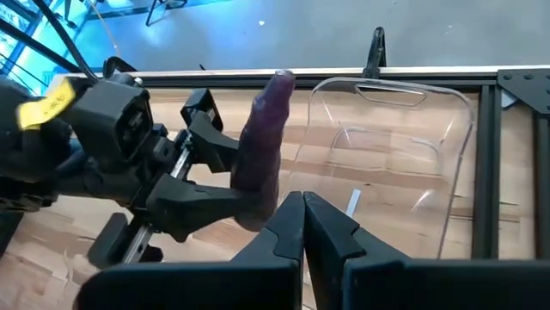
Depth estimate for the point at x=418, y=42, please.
I'd say 137.9 centimetres.
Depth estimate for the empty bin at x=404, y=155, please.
I'd say 37.5 centimetres.
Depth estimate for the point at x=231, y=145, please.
I'd say 24.1 centimetres.
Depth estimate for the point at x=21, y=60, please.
I'd say 260.0 centimetres.
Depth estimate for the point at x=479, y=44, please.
I'd say 126.1 centimetres.
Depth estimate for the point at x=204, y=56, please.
I'd say 202.7 centimetres.
